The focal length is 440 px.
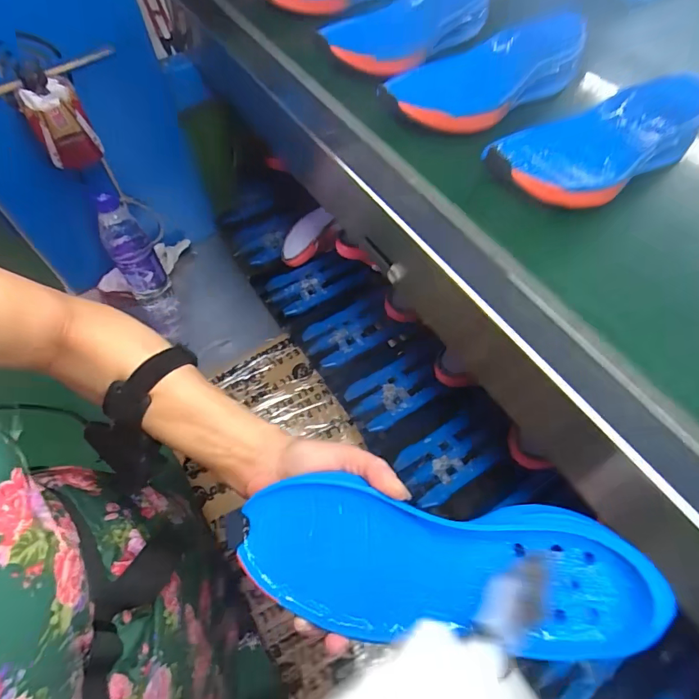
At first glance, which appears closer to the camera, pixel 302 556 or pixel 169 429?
pixel 302 556

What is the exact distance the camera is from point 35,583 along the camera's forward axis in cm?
20.0

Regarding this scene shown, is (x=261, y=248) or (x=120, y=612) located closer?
(x=120, y=612)

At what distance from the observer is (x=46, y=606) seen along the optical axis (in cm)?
20.5

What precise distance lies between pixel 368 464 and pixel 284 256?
0.649 meters

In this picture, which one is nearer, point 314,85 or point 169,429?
point 169,429

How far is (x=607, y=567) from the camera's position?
0.244 meters

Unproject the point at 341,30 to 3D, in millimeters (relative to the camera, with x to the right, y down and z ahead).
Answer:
(-9, -346, 489)

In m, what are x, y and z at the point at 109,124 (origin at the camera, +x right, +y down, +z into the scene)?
(-0.399, -0.374, 0.749)

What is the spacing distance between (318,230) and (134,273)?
0.338m

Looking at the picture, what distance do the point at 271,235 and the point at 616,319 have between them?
2.272 ft

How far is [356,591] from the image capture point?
0.913 ft

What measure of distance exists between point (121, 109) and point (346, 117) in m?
0.479

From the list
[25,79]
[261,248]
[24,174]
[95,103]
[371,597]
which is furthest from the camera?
[261,248]

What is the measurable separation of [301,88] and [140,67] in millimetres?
338

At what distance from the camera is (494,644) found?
0.691ft

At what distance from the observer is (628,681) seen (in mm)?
721

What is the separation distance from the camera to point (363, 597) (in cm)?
27.7

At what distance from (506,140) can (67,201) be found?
62.3 centimetres

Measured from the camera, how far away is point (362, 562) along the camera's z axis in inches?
11.10

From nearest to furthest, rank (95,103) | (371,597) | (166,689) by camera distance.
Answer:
(371,597)
(166,689)
(95,103)

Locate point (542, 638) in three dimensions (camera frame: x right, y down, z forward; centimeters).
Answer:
(10.8, 16.2, 24.5)

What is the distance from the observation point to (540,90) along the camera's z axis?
45.9cm
